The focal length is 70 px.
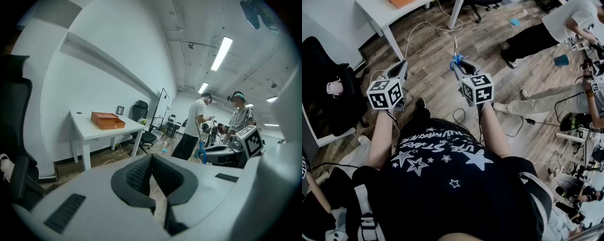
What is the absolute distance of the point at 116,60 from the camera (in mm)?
778

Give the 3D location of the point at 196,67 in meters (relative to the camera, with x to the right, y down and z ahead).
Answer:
(2.165, -2.624, 2.638)

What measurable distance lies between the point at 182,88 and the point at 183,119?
101.71 inches

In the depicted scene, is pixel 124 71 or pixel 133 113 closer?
pixel 124 71

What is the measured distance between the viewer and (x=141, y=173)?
0.252ft

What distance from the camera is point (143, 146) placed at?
230.4 cm

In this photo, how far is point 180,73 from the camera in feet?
11.624

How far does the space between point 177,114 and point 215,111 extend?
10.791 ft

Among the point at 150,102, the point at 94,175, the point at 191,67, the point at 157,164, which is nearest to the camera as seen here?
the point at 94,175

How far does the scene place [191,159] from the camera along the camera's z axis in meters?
2.409

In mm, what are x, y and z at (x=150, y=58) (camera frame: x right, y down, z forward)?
(-42, -1528, 1399)

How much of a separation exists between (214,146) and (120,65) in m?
1.416

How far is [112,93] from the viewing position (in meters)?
1.136

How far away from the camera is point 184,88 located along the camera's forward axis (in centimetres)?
531.3

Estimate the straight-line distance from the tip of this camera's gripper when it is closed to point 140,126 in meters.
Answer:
1.053

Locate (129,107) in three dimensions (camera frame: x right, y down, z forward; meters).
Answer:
(-0.552, -0.325, 1.687)

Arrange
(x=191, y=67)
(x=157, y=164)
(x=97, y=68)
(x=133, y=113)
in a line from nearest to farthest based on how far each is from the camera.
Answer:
(x=157, y=164)
(x=97, y=68)
(x=133, y=113)
(x=191, y=67)

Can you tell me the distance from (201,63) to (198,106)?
2.859 meters

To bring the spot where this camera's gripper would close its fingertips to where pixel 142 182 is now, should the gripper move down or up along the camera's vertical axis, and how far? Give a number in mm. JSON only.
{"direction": "down", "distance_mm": 30}

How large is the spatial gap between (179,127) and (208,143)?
7.632ft

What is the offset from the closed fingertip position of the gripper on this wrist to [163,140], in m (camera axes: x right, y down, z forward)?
(0.573, 0.928, 3.393)

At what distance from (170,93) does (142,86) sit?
8.870ft

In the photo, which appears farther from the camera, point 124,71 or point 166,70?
point 166,70

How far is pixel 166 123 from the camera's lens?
5299 millimetres

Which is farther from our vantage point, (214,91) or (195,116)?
(214,91)

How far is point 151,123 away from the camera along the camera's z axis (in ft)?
8.078

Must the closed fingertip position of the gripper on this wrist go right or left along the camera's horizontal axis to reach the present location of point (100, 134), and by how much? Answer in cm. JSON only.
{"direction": "left", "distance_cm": 41.3}
